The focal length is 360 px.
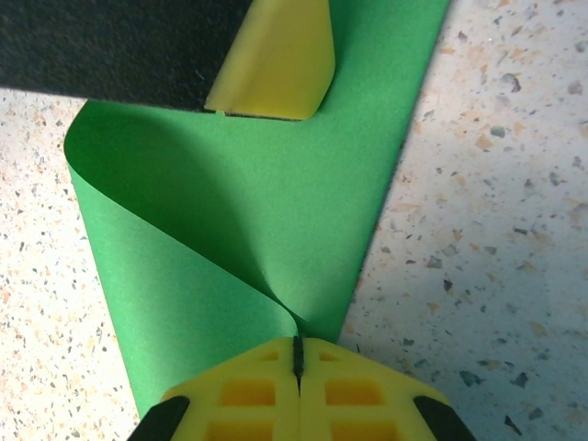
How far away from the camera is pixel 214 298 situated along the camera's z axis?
107mm

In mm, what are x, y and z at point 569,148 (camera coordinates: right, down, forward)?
(56, -15, 72)

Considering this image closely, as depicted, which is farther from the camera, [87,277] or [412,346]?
[87,277]

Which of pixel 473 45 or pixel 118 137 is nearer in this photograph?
pixel 473 45

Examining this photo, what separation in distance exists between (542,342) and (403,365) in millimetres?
30

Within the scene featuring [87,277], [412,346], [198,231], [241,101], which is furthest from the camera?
[87,277]

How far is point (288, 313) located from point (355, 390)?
1.22 inches

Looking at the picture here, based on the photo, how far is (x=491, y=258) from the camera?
0.078 meters

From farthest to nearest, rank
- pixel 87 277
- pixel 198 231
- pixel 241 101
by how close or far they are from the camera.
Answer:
pixel 87 277 > pixel 198 231 > pixel 241 101

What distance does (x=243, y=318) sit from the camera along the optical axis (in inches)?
4.05

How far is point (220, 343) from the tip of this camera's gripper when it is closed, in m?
0.026

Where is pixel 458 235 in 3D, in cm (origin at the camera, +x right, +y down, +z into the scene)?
(3.7, 0.3, 8.1)

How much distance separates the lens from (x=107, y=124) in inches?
4.83

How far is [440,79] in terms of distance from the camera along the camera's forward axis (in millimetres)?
82

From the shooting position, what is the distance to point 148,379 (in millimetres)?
115

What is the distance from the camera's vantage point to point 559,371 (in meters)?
0.073

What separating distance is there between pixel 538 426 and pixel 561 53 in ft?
0.254

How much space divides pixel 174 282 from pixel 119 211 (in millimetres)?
31

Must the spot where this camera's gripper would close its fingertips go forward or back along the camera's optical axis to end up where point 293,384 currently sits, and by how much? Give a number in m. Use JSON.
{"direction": "back", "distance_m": 0.026}

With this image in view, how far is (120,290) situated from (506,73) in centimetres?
12.4

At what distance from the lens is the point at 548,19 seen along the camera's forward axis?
74 millimetres

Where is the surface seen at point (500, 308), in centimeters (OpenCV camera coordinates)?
(4.4, 1.8, 7.7)

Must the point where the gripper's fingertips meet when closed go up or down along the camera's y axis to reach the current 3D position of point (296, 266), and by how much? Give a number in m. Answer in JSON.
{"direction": "up", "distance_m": 0.023}

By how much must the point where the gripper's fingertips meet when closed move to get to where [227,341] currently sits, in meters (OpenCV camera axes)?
(-0.021, 0.000, 0.012)

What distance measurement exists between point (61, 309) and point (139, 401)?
50mm

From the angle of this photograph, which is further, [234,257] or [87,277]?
[87,277]

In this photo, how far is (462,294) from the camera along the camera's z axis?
0.264 feet
